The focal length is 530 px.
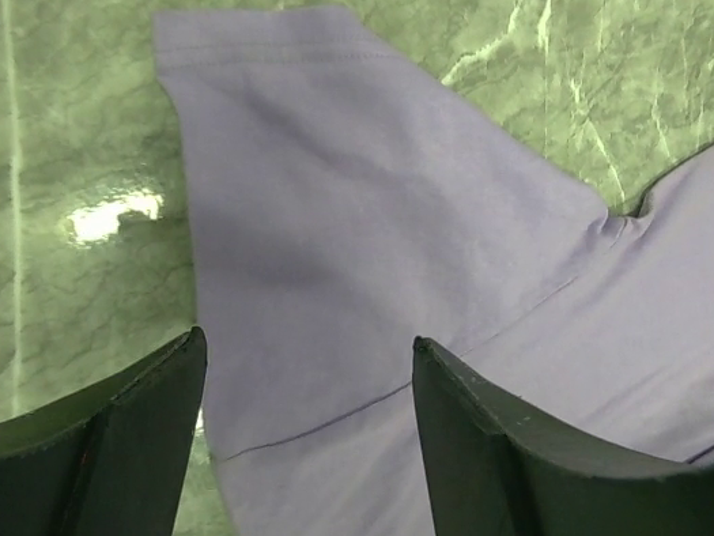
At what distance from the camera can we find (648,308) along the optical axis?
0.28 metres

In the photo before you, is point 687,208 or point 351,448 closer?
point 351,448

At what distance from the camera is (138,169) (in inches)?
7.94

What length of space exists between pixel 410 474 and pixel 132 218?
17.3cm

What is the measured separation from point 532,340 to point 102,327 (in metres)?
0.20

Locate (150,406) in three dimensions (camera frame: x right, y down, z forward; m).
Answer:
(-0.041, 0.027, 0.102)

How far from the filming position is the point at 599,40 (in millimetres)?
253

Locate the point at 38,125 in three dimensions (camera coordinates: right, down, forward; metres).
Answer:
(-0.117, -0.052, 0.189)

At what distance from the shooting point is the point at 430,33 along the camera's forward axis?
0.751 feet

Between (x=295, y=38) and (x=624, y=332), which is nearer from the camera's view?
(x=295, y=38)

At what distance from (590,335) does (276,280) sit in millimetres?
164

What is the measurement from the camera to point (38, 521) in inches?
2.49

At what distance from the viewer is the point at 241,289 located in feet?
0.72

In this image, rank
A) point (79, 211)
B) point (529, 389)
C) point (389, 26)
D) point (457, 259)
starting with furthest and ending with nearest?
point (529, 389) > point (457, 259) > point (389, 26) > point (79, 211)

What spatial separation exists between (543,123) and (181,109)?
161 mm

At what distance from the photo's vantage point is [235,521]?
9.24 inches

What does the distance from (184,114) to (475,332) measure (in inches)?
6.32

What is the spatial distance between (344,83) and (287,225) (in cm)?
6.3

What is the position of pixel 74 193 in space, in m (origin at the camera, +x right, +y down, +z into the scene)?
(-0.107, -0.028, 0.196)

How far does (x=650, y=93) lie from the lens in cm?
26.6

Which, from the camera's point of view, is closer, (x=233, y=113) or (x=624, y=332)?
(x=233, y=113)

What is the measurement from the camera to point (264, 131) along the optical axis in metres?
0.21

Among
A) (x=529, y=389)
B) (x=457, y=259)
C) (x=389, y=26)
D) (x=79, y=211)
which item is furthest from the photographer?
(x=529, y=389)
